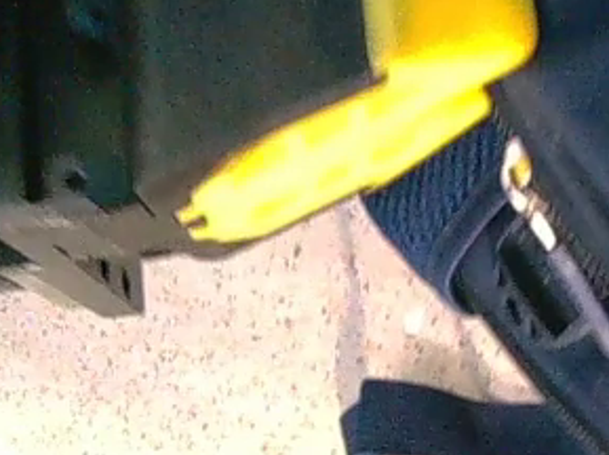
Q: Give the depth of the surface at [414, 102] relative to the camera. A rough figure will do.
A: 5 inches.
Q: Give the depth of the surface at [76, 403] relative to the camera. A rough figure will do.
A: 15 inches.
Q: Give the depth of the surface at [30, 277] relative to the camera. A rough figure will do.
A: 6 inches.
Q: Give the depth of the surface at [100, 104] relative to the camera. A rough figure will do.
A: 5 inches.
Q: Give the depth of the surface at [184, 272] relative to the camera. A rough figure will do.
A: 14 inches.
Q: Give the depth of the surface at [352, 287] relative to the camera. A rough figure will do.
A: 12 inches.
